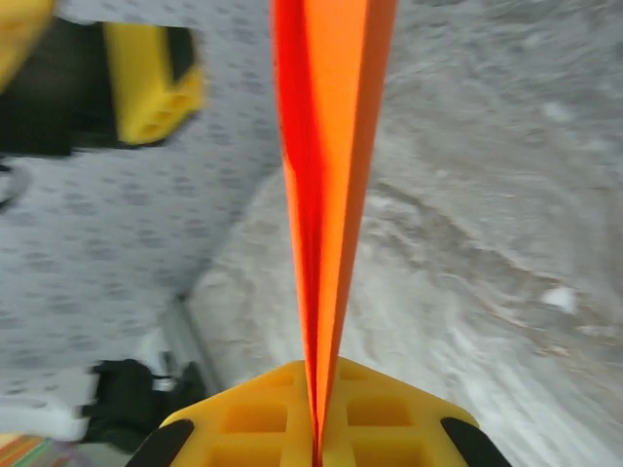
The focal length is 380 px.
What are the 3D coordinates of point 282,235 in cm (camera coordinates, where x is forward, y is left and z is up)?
(57.4, 4.5, -0.3)

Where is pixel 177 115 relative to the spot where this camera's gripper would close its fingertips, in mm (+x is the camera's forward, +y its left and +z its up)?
(89, 66, 93)

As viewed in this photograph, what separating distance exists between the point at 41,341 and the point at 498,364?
2.403 ft

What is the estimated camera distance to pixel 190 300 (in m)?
0.703

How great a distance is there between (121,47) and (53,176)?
20.86 inches

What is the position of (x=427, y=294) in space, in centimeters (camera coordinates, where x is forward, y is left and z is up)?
(35.1, -10.6, -5.6)

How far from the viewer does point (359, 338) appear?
38.5 centimetres

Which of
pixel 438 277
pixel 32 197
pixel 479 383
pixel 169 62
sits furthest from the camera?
pixel 32 197

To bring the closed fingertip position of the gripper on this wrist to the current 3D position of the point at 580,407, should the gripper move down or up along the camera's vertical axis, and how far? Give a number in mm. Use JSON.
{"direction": "down", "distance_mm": 74}

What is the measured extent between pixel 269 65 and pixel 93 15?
0.288 m

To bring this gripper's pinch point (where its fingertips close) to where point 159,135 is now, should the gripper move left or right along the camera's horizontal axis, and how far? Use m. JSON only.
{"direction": "left", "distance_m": 0.079}

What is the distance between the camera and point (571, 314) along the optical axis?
0.262 m

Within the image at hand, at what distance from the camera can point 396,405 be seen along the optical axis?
70 mm

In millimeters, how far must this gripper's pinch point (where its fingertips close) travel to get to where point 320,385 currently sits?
35

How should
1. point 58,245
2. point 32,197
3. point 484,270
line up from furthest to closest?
point 58,245 > point 32,197 > point 484,270

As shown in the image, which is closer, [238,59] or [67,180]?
[67,180]

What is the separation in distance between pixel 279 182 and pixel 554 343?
19.13 inches

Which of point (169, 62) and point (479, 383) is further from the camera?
point (479, 383)

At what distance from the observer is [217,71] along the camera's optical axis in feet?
2.203

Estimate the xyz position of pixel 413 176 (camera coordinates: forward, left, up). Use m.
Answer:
(0.433, -0.114, 0.065)

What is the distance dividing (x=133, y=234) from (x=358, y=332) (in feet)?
1.590

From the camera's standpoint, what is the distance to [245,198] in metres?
0.771

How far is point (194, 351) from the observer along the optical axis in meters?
0.601

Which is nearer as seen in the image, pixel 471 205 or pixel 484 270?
pixel 484 270

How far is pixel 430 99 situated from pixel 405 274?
236 millimetres

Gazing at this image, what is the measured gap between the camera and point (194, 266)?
2.497 ft

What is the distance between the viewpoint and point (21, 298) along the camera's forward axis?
24.71 inches
